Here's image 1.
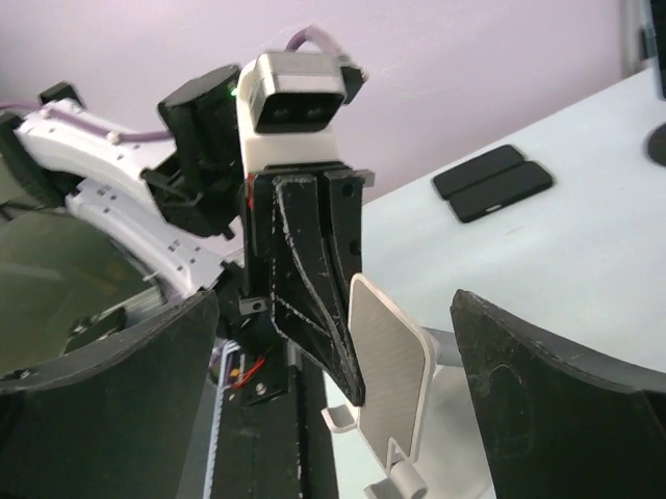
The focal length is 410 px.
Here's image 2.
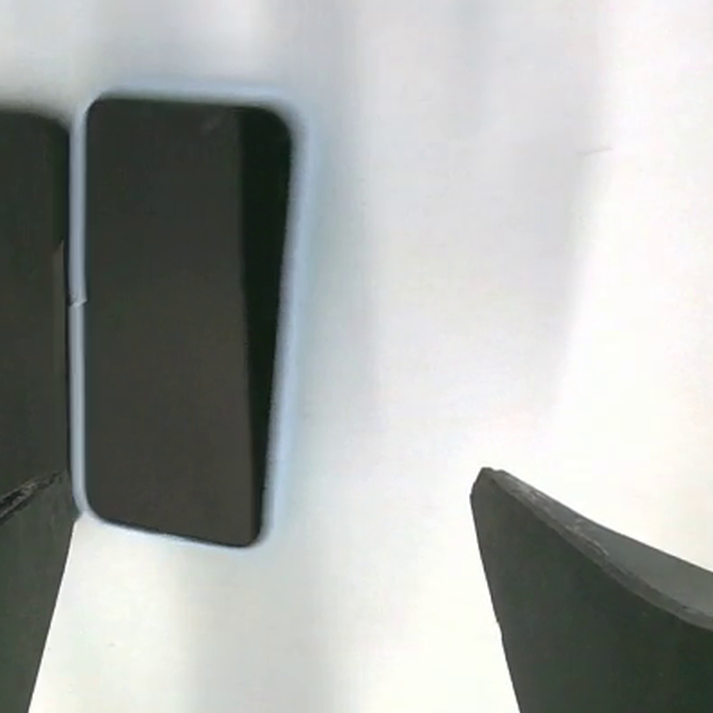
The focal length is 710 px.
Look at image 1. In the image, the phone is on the right.
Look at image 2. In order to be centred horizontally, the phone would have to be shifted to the right.
